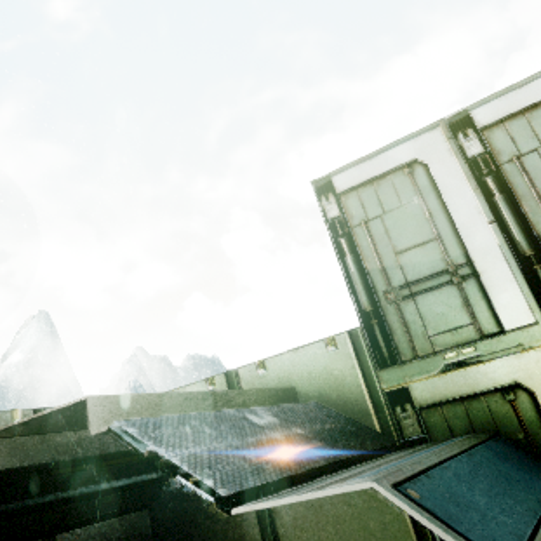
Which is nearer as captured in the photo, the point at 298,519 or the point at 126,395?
the point at 126,395

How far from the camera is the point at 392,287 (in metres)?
6.80

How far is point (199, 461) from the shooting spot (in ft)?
12.9

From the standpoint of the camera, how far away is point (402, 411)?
6.64 meters

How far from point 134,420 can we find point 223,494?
0.99 meters

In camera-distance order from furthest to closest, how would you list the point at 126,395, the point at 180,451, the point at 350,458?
the point at 350,458, the point at 126,395, the point at 180,451

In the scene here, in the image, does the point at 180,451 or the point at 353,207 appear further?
the point at 353,207

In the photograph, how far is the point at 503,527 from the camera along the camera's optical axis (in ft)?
11.5

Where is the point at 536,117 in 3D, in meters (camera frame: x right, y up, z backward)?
(2.86, 1.72, -6.30)

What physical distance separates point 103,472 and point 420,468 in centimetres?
410

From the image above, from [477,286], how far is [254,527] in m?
3.84

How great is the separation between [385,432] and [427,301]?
4.88 feet

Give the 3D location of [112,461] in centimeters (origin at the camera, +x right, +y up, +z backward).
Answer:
(-185, -211, -661)

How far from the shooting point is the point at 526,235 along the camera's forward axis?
626 cm

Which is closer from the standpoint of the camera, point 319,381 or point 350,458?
point 350,458

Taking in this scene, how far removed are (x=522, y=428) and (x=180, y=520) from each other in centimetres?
432

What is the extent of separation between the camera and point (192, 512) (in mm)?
7683

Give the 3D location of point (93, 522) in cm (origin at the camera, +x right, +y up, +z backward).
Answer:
(-218, -294, -705)

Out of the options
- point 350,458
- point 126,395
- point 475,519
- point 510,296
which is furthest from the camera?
point 510,296

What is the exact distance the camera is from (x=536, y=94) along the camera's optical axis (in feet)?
20.7

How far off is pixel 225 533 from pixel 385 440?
8.14 feet

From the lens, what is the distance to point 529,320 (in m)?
6.13

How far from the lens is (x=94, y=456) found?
20.6 feet
